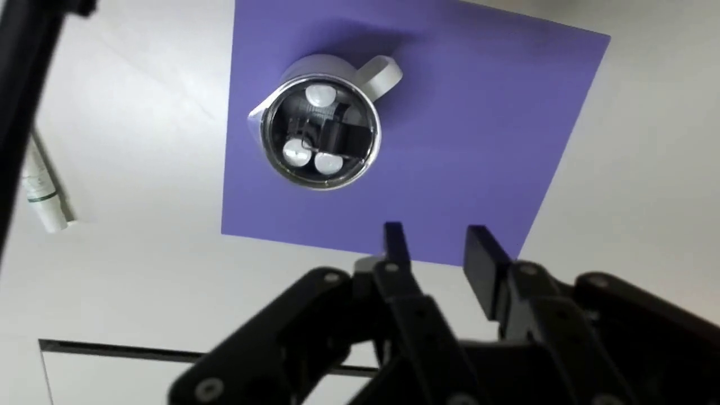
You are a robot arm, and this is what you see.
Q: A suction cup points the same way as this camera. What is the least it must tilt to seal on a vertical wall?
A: 63°.
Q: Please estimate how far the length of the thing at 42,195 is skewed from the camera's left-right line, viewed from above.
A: 87°.
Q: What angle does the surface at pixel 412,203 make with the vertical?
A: 90°.
